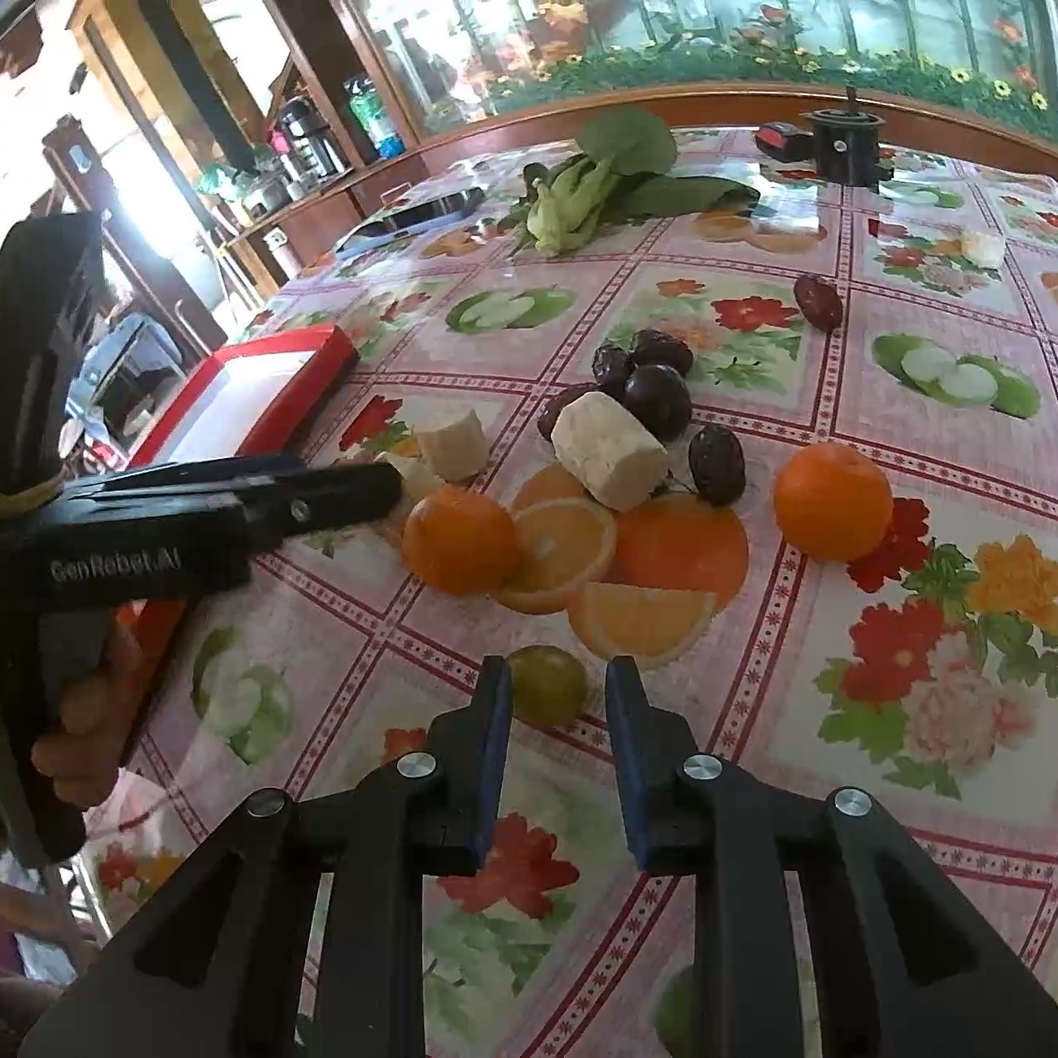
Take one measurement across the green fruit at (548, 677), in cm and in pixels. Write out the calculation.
Physical size ≈ 2.3 cm
Edge pixels: (544, 645), (555, 726)
Apparent size = sqrt((555 - 544)^2 + (726 - 645)^2) = 82 px
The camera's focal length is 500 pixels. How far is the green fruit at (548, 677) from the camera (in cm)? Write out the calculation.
Depth = focal length * physical size / apparent size = 500 * 2.3 / 82 = 14.0 cm
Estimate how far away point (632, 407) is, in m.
0.17
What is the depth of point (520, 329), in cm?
25.0
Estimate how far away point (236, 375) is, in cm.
36.3
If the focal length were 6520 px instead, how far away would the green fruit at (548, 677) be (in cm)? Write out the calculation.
Depth = focal length * physical size / apparent size = 6520 * 2.3 / 82 = 182.9 cm
